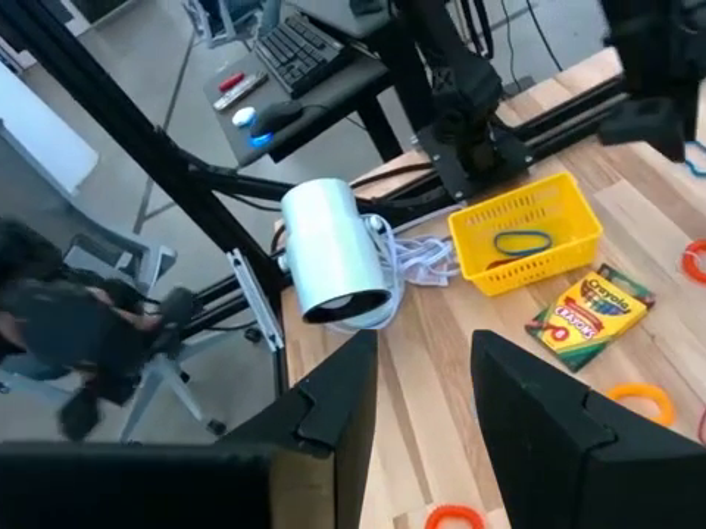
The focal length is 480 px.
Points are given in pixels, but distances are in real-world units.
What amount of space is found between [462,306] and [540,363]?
501 millimetres

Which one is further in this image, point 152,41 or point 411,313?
point 152,41

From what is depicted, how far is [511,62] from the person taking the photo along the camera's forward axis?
229.7cm

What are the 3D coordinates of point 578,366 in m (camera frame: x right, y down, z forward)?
(0.222, 0.100, 0.456)

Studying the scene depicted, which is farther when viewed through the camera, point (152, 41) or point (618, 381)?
point (152, 41)

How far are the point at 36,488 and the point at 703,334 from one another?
1.717ft

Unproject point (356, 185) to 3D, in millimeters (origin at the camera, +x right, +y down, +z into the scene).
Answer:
(7, -136, 826)

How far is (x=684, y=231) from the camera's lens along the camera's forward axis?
1.626 ft

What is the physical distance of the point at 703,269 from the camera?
0.46 meters

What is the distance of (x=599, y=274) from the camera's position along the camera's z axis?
0.51 m

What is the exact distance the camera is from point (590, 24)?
7.540 feet

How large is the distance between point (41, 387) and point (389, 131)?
1.35 metres

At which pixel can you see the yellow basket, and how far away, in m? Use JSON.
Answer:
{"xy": [524, 228], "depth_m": 0.599}

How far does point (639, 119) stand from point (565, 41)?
228.4 centimetres

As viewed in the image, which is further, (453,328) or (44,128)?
(44,128)

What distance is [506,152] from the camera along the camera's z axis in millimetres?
668

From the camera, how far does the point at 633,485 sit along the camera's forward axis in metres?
0.05

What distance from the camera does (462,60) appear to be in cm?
56.0
